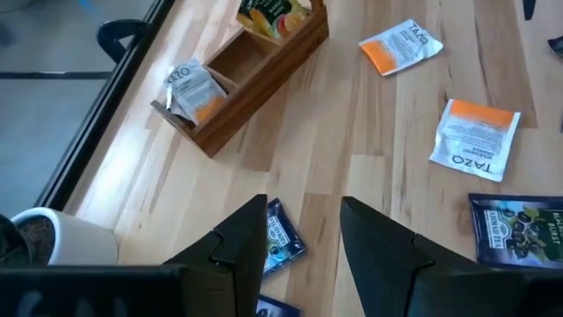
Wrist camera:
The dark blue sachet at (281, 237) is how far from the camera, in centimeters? 29 centimeters
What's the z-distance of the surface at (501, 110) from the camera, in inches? 11 inches
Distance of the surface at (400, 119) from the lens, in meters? 0.32 meters
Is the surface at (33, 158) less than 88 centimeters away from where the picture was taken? nope
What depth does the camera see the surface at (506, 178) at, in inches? 10 inches
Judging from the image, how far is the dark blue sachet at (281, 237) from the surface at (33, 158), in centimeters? 220 centimeters
